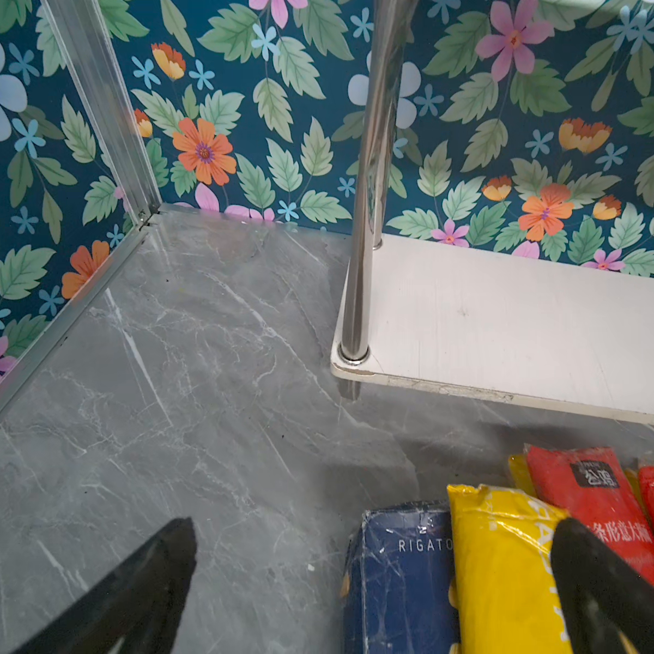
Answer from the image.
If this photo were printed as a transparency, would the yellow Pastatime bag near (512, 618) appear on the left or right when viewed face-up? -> Right.
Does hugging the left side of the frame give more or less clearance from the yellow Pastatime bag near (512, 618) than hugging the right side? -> More.
